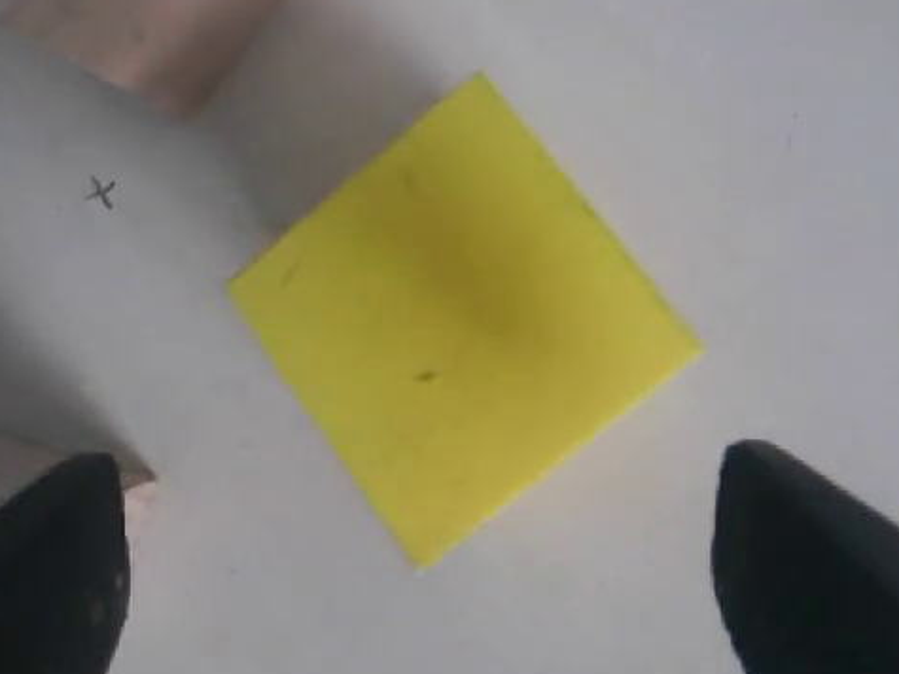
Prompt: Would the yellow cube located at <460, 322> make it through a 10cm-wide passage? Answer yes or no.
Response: yes

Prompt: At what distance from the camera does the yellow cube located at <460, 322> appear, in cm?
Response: 15.9cm

